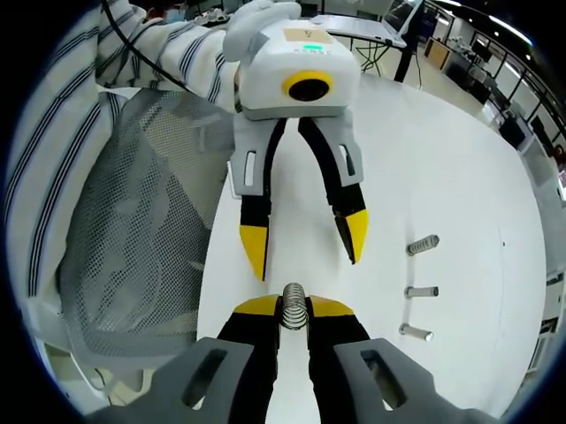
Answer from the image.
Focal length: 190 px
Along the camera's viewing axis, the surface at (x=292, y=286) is 13 cm out.
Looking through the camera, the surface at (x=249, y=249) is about 15 cm away.
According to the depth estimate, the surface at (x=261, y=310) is 9 cm from the camera.
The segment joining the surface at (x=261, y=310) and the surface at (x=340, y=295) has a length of 14 cm.
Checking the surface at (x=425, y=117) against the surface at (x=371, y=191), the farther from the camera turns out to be the surface at (x=425, y=117).
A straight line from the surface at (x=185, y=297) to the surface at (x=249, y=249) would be 16 cm long.
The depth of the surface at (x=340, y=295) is 20 cm.
